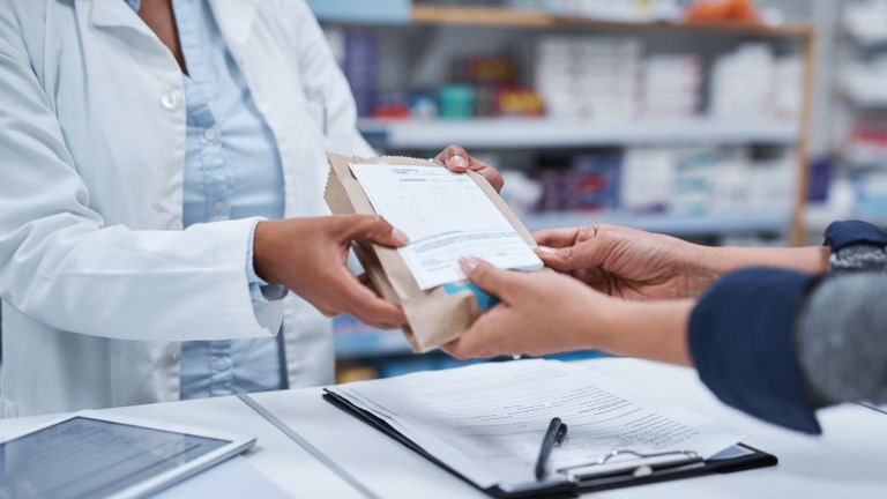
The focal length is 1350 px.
What's the actual width across the brown paper bag at x=394, y=272? In m, please.

0.12 m.

Quick check: how far is the black clipboard clip at x=631, y=467 from the black pen at x=550, y=445? In m, please.

0.06 m.

wondering how long the black clipboard clip at x=631, y=467 is
In m, please.

0.10 m.

